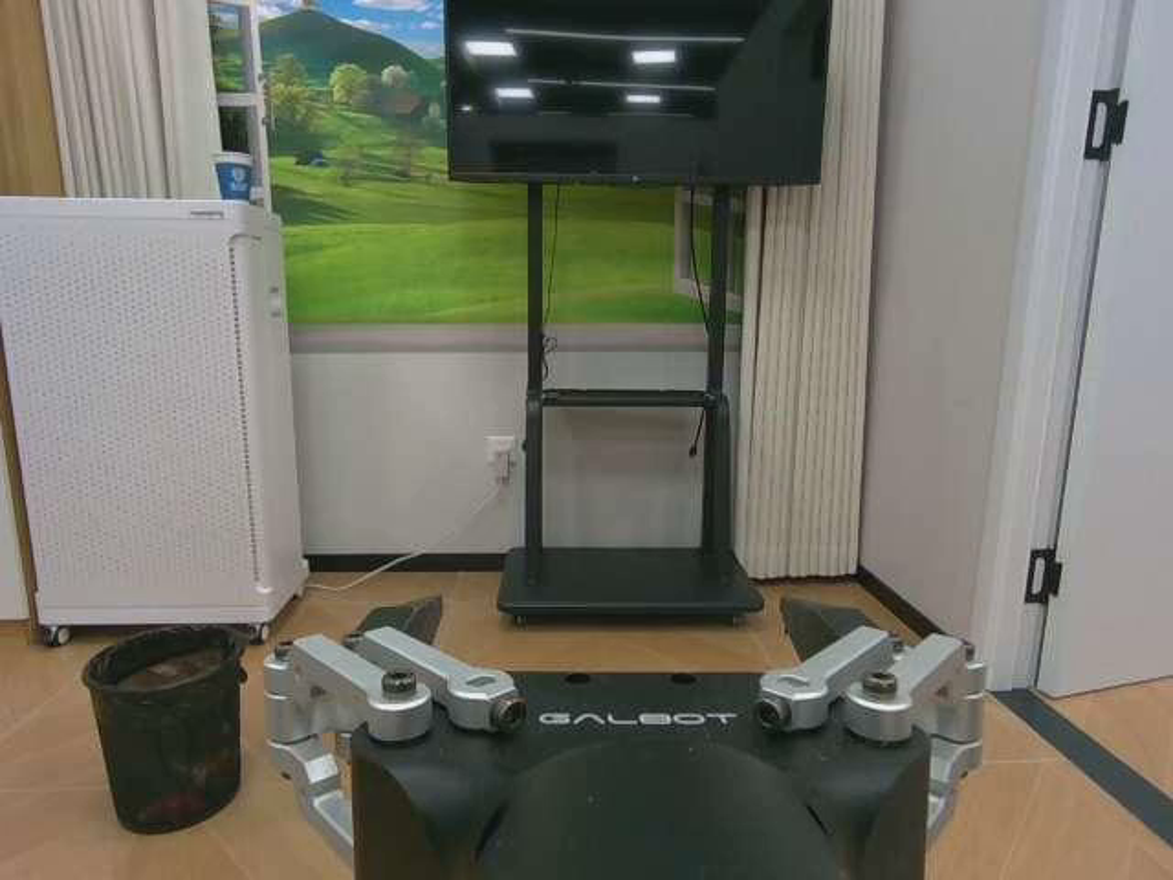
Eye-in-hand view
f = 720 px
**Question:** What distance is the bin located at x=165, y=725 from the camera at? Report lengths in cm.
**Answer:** 109 cm

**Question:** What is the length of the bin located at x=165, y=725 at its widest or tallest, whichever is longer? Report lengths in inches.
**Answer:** 13 in

